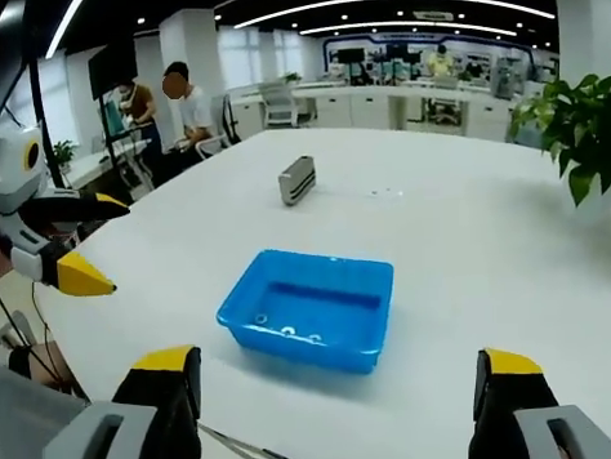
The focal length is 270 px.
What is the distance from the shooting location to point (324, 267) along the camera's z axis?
0.341m

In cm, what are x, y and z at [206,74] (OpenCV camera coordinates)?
(-154.8, -228.3, 341.5)

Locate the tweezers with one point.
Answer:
(258, 453)

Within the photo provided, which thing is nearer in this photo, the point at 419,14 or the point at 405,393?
the point at 405,393

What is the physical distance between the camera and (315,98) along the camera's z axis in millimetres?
2595

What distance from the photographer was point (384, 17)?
4.024 meters

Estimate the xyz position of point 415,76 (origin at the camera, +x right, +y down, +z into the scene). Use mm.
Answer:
(1993, -2859, 4193)

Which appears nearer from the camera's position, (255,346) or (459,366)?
(459,366)

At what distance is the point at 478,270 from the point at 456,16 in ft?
18.151

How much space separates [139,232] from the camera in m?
0.563

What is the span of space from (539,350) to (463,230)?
250 mm

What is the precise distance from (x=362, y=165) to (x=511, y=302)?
517mm

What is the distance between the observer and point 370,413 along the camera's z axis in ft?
0.668

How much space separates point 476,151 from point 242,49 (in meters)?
5.272

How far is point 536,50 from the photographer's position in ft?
9.753

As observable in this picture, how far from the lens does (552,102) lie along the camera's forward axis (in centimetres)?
32.2

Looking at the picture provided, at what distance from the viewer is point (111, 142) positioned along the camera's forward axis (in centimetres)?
146.0

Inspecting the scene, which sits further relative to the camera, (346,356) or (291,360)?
(291,360)
